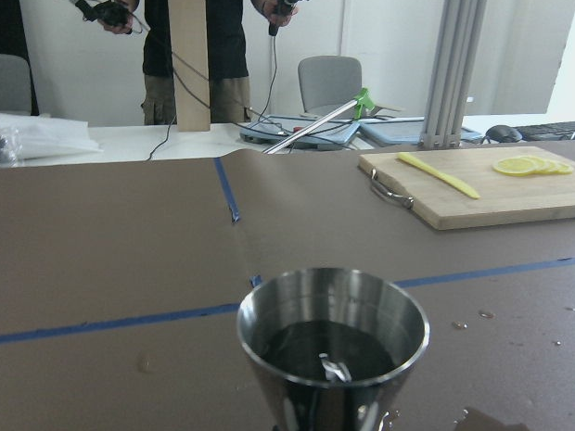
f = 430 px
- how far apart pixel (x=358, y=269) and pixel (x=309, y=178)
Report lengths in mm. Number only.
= 245
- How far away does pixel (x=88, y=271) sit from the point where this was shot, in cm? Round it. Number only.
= 39
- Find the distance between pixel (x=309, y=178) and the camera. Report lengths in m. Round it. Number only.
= 0.62
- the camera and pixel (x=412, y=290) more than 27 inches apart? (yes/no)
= No.
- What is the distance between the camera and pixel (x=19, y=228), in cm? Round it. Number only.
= 46
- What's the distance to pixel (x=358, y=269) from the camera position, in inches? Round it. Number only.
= 16
